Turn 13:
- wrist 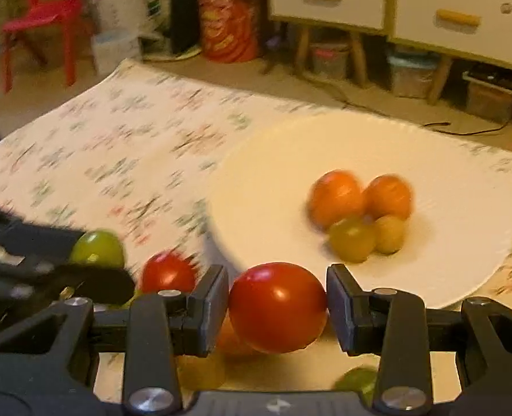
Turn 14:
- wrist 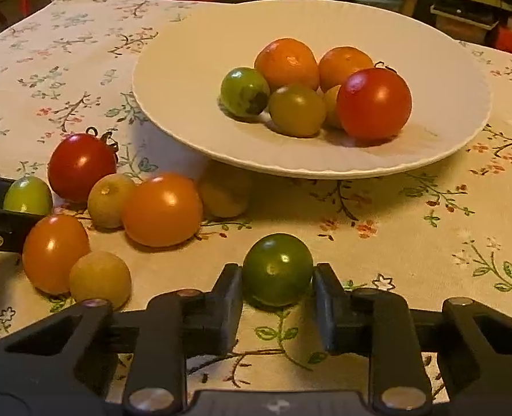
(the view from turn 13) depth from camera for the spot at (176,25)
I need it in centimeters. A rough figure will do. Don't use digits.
one hundred forty-three centimetres

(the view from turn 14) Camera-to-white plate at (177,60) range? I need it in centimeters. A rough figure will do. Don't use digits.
twenty-six centimetres

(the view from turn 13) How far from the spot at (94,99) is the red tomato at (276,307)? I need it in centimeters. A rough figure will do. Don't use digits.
forty-seven centimetres

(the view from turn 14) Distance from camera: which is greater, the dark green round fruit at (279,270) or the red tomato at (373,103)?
the red tomato

